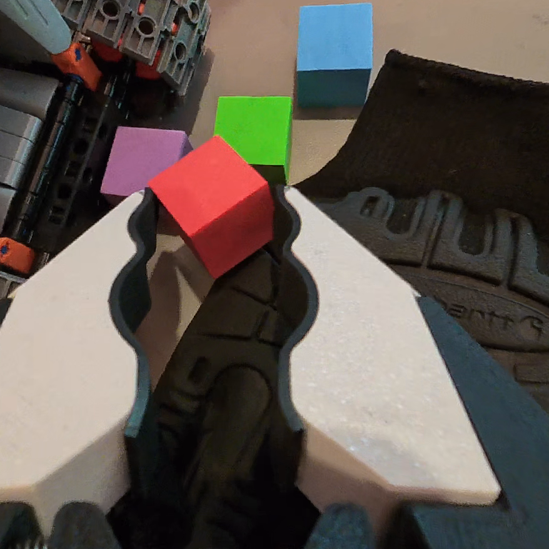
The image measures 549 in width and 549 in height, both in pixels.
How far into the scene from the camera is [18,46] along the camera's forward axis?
14.2cm

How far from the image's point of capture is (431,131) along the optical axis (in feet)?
0.556

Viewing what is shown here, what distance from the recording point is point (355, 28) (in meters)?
0.169

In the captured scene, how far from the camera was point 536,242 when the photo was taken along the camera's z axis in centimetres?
15.7

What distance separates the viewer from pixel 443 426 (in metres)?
0.074

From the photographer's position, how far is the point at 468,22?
19.5cm

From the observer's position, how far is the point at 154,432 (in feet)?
0.269
